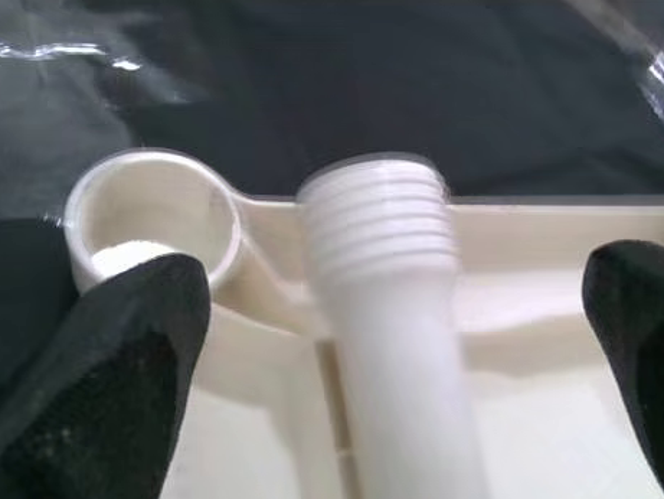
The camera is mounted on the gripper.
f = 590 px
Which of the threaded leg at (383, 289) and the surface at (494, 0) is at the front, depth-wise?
threaded leg at (383, 289)
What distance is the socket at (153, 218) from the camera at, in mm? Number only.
202
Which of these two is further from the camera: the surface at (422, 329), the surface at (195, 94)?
surface at (195, 94)
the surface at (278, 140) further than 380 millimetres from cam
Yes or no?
no
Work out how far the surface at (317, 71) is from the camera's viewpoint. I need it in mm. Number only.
302
